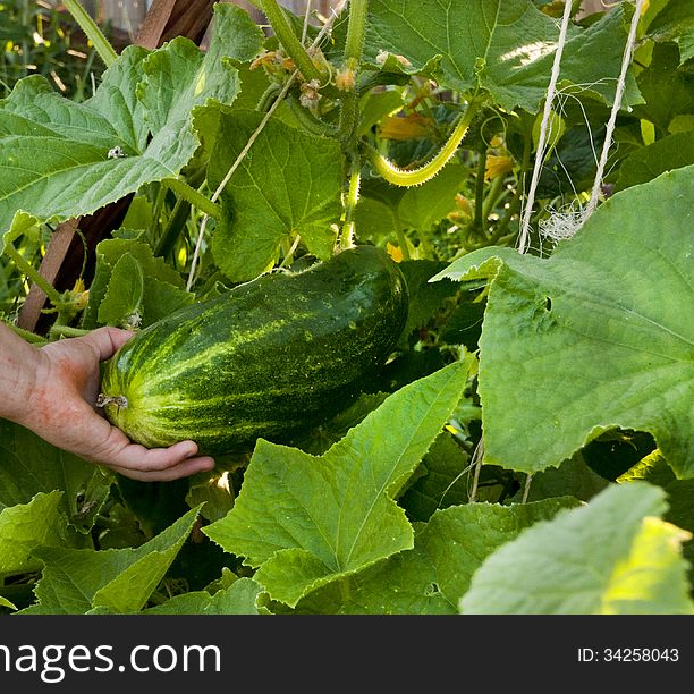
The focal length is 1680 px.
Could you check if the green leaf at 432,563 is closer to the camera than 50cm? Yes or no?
No.
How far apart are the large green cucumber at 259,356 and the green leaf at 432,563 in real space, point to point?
Roughly 21.5cm.
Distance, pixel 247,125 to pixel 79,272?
Roughly 28.5cm.
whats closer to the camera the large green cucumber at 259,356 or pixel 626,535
Pixel 626,535.
